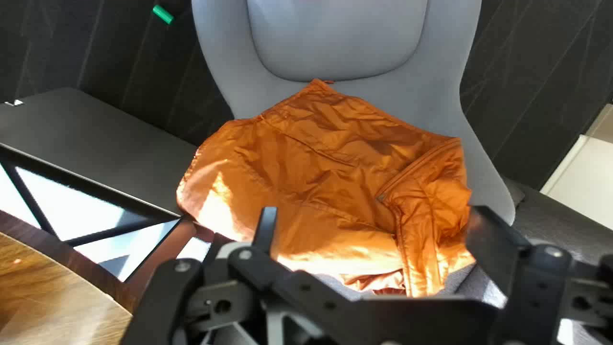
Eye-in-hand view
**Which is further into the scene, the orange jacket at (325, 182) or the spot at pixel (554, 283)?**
The orange jacket at (325, 182).

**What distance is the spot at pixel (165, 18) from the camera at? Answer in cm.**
116.4 cm.

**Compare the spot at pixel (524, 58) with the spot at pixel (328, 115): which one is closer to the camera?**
The spot at pixel (328, 115).

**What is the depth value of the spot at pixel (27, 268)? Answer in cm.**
29.4 cm.

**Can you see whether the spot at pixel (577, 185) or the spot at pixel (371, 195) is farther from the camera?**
The spot at pixel (577, 185).

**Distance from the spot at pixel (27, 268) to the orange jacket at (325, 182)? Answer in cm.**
47.4 cm.

